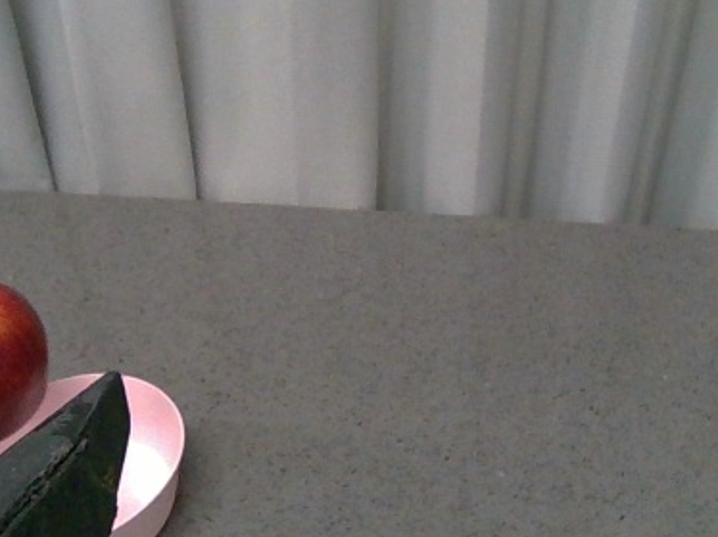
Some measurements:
> How far off is the apple seen at <12, 357> from the hand's fingertips? In centimetres, please. Roughly is fine. Reply in plain English.
About 31 cm from the apple seen at <12, 357>.
> How far ahead, along the approach direction, is the bowl seen at <148, 459> from the gripper fingers? In centimetres, please. Roughly is fine. Reply in plain English.
The bowl seen at <148, 459>: 23 cm.
> How far is the bowl seen at <148, 459> displaced vertically from the end effector's aim, in the end effector frame? In centimetres, please. Roughly is fine. Reply in plain English.
Shift 27 cm down to line up.
> How far should the hand move laterally to line up with the bowl seen at <148, 459>? In centimetres, please. Roughly is fine. Reply in plain English.
Around 13 cm left.
